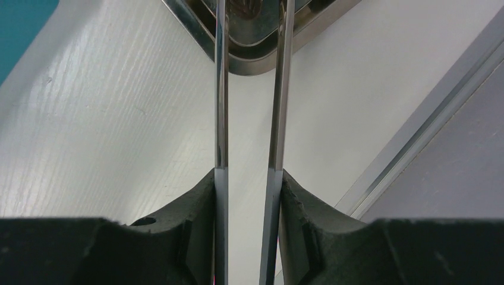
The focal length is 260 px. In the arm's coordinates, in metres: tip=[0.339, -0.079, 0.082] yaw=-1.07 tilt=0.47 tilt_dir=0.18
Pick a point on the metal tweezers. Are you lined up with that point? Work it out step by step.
Metal tweezers: at (221, 207)
Going straight down, the gripper lands at: (234, 125)
Offset right in the image ≈ -0.017 m
Offset up in the image ≈ 0.001 m
Image right, in the arm's axes = (cos(yaw), sin(yaw)) = (cos(-1.07), sin(-1.07)) = (0.480, -0.877)
Image up, in the arm's axes = (-sin(yaw), cos(yaw)) = (0.877, 0.480)
Move = offset right × image right + offset up × image up = -0.017 × (0.480, -0.877) + 0.001 × (0.877, 0.480) = (-0.007, 0.015) m
Target = tip + move = (0.339, -0.079) + (-0.007, 0.015) = (0.332, -0.064) m
Distance to move = √((-0.007)² + 0.015²) = 0.017 m
Lined up (within 0.02 m)? 0.017 < 0.02, so yes
